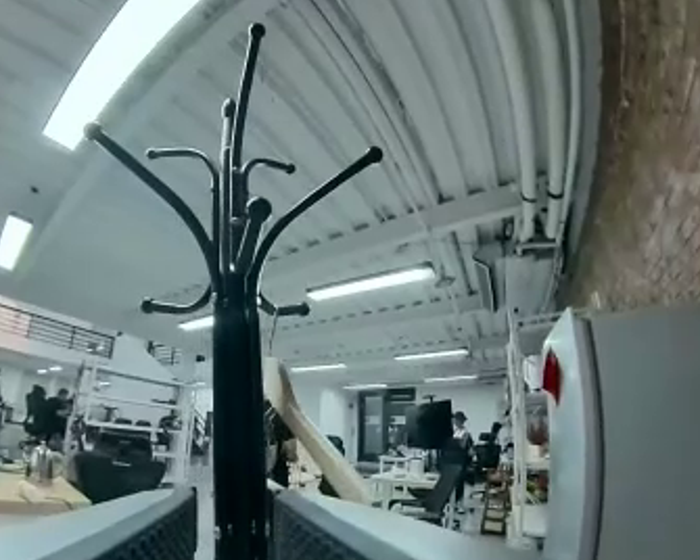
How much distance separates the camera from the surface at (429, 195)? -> Roughly 2.60 m.
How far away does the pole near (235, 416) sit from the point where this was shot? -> Somewhere near 0.27 m.
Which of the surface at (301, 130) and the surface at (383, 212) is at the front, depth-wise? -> The surface at (301, 130) sits closer.
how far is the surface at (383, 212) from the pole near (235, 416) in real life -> Looks like 2.62 m.
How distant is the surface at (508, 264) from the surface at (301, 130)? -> I'd say 2.15 m.
